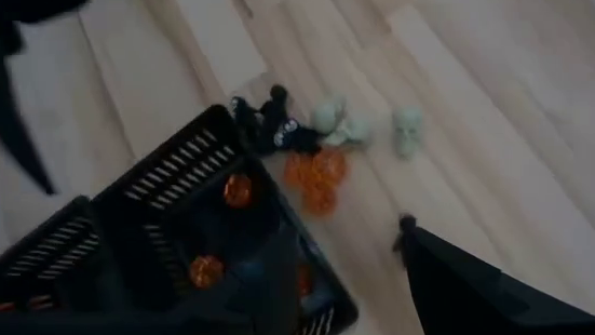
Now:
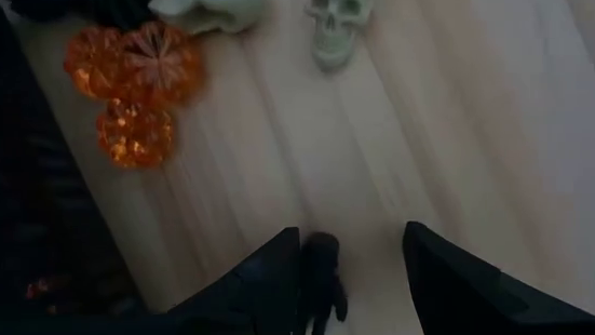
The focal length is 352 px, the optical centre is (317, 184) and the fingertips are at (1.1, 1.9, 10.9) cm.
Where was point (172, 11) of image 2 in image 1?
[335, 143]
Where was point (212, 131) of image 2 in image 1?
[353, 193]
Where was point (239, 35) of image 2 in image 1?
[362, 149]
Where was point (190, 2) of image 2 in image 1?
[344, 138]
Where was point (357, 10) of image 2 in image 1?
[415, 132]
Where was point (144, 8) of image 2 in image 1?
[318, 143]
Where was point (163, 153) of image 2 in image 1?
[332, 206]
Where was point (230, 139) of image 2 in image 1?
[362, 196]
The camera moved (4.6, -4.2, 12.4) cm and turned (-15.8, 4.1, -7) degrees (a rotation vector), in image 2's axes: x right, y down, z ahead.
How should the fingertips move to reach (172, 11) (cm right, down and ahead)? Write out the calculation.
Match in image 1: (335, 143)
Lens distortion: small
With the camera's turn undone = (335, 143) rotated by (15.8, -4.1, 7) degrees = (322, 40)
Parallax in x = 322 - 172 = 150 px
Pixels from centre = 322 - 317 = 5 px
Depth = (focal length * move right - pixels from centre * move ahead) / parallax = (352 * 4.6 - 5 * 12.4) / 150 = (1619.2 - 62) / 150 = 1557.2 / 150 = 10.4 cm
Right of the camera = (x - centre x) * depth / focal length = (172 - 317) * 10.4 / 352 = -4.3 cm
Down from the camera = (y - centre y) * depth / focal length = (11 - 184) * 10.4 / 352 = -5.1 cm
Offset = (right, down, depth) - fingertips = (-4.3, -5.1, 10.4) - (1.1, 1.9, 10.9) = (-5.4, -7.0, -0.5) cm
If I closed now, would that point be between the fingertips? no
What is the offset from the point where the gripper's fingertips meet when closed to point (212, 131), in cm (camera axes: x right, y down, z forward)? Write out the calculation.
Match in image 1: (353, 193)
Lens distortion: small
With the camera's turn undone = (353, 193) rotated by (15.8, -4.1, 7) degrees = (333, 97)
Parallax in x = 333 - 212 = 121 px
Pixels from centre = 333 - 317 = 16 px
Depth = (focal length * move right - pixels from centre * move ahead) / parallax = (352 * 4.6 - 16 * 12.4) / 121 = (1619.2 - 198.4) / 121 = 1420.8 / 121 = 11.7 cm
Right of the camera = (x - centre x) * depth / focal length = (212 - 317) * 11.7 / 352 = -3.5 cm
Down from the camera = (y - centre y) * depth / focal length = (131 - 184) * 11.7 / 352 = -1.8 cm
Offset = (right, down, depth) - fingertips = (-3.5, -1.8, 11.7) - (1.1, 1.9, 10.9) = (-4.6, -3.7, 0.8) cm
If I closed now, would that point be between the fingertips? no
